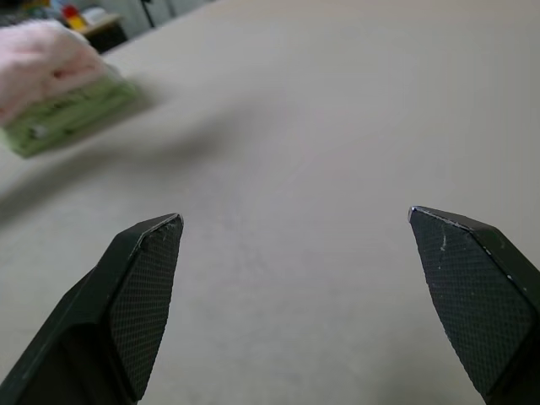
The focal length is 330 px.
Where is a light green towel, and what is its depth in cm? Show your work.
Position in the image: (53, 120)
Endpoints: (58, 96), (77, 132)
Size in pixels = sqrt((77 - 58)^2 + (132 - 96)^2) = 41 px
Physical size ≈ 4.6 cm
Depth = focal length * physical size / size in pixels = 330 * 4.6 / 41 = 37.0 cm
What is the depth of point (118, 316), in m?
0.060
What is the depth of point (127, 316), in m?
0.063
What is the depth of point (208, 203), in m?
0.236
